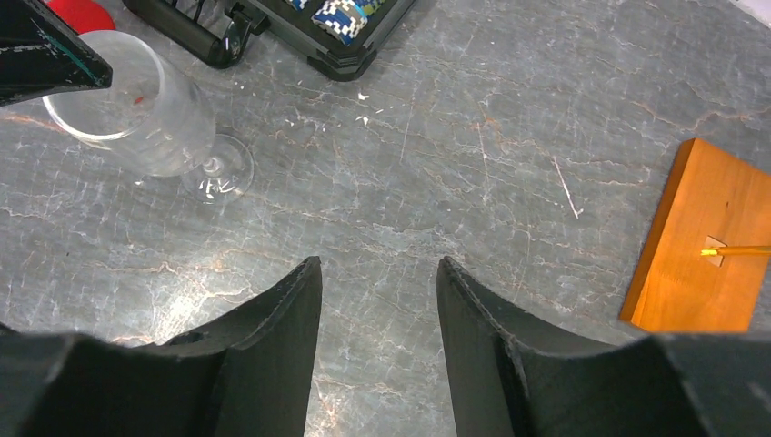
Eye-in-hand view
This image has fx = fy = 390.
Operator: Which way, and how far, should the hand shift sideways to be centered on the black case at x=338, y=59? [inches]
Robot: Left by 1.5 inches.
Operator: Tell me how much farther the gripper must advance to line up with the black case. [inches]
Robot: 9.6 inches.
